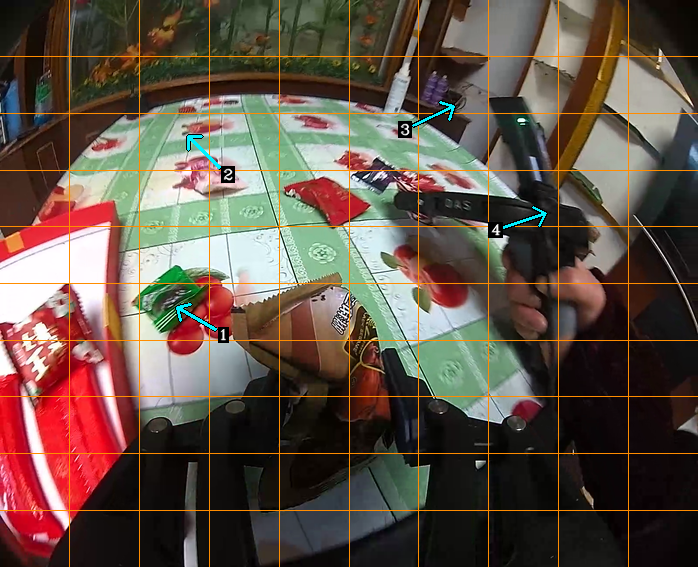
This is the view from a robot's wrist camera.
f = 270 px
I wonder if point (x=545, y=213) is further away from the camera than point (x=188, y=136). No
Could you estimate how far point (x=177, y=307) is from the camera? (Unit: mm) 147
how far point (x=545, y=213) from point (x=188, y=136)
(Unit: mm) 467
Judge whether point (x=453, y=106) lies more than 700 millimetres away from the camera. Yes
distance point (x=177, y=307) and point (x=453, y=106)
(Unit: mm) 1919
